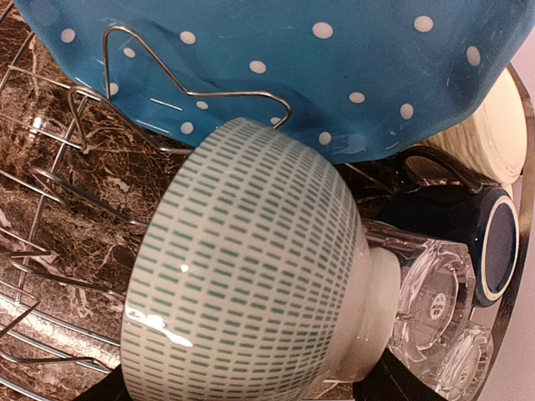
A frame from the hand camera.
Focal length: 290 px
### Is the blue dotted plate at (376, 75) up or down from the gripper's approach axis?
up

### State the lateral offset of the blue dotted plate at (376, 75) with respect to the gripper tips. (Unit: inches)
right 1.8 in

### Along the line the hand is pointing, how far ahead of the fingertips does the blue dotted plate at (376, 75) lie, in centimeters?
5.1 cm

